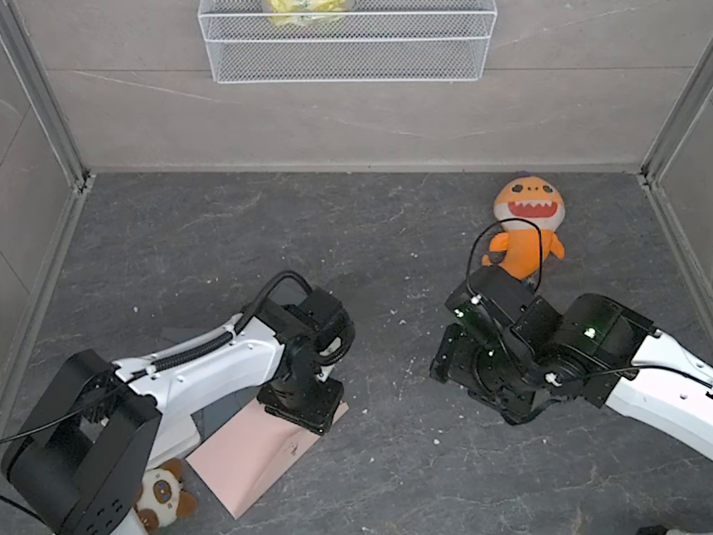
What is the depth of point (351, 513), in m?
0.822
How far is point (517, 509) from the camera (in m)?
0.824
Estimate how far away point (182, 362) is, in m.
0.531
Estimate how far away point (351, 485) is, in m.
0.846
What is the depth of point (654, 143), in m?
1.219
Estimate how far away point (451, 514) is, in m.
0.822
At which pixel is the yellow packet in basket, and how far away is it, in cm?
(309, 7), 85.3 cm
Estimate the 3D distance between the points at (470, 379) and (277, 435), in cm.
35.3
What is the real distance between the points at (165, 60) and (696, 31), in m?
0.919
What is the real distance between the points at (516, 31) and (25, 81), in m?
0.859
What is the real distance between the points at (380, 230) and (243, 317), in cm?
55.8
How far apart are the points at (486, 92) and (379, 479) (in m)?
0.701
